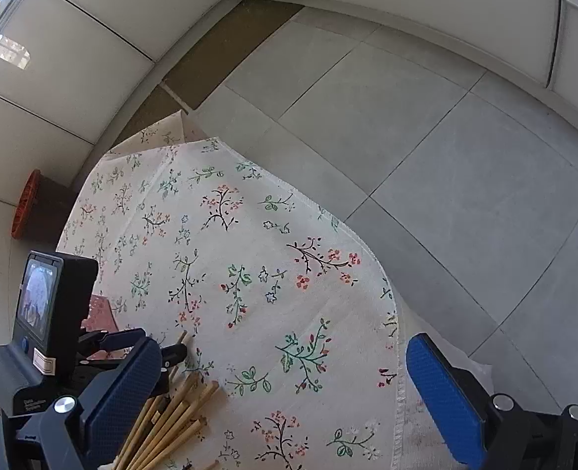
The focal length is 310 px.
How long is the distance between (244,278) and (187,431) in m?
0.16

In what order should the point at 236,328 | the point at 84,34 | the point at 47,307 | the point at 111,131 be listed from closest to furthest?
the point at 47,307, the point at 236,328, the point at 84,34, the point at 111,131

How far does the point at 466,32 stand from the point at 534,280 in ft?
1.40

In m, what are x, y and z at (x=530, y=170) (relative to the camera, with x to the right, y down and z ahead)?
(0.397, -0.114, 0.380)

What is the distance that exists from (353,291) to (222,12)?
4.112 ft

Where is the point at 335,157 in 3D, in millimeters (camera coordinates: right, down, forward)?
(88, -147, 568)

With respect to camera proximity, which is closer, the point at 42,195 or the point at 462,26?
the point at 462,26

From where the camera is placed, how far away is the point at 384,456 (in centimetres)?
16.0

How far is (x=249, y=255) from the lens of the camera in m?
0.26

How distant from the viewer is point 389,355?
18.3 centimetres

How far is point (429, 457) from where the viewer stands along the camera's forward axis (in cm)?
14.1

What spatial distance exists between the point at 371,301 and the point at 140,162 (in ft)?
1.25

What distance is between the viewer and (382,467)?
6.19 inches

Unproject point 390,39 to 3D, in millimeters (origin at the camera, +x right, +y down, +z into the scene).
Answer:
(237, -465, 587)

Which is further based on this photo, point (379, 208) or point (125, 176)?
point (379, 208)

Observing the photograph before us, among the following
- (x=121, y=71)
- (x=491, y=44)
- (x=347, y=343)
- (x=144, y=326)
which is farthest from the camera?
(x=121, y=71)

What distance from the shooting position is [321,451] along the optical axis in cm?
18.1

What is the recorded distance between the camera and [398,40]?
1.884 ft

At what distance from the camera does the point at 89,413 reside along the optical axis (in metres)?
0.06

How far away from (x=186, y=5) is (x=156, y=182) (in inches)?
37.86

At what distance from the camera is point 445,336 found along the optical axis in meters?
0.40

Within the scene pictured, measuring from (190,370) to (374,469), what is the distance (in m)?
0.19

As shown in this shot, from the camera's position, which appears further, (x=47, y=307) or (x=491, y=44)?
(x=491, y=44)
